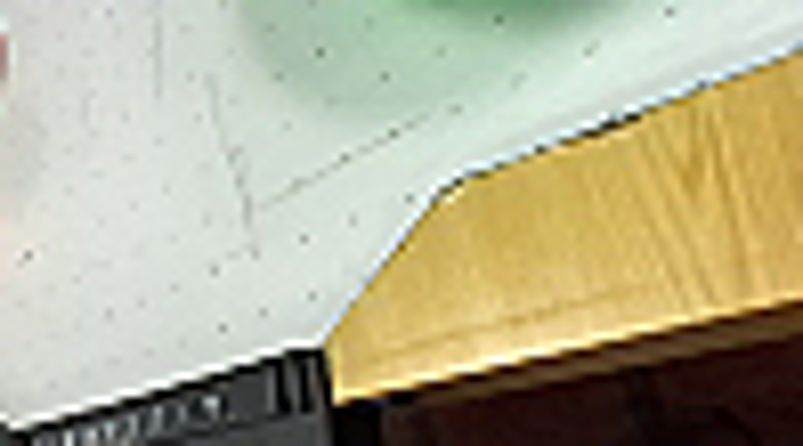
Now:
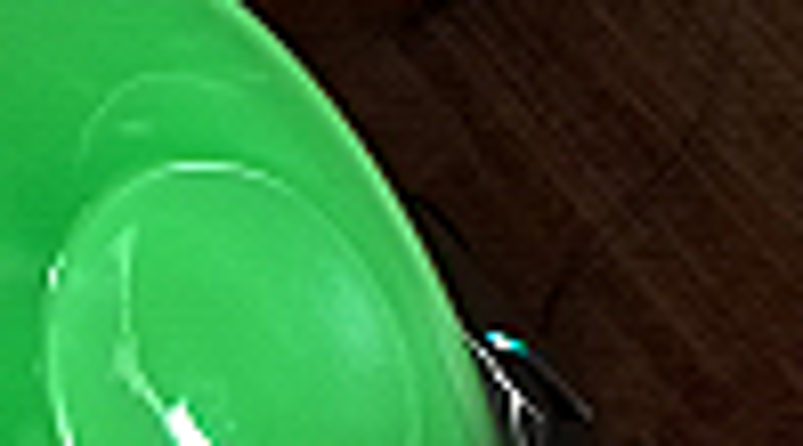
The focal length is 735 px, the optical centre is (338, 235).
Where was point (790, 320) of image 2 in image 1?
out of view
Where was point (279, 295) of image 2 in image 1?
out of view
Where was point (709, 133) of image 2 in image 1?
out of view
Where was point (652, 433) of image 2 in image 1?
out of view
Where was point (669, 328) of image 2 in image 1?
out of view
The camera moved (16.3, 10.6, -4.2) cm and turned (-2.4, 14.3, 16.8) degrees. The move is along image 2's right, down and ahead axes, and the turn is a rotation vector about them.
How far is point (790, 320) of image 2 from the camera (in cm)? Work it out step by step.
Same point in image 1: out of view, so can't triangulate
Estimated depth ≈ 86.3 cm
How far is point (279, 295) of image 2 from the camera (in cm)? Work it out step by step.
Same point in image 1: out of view, so can't triangulate
Estimated depth ≈ 17.1 cm
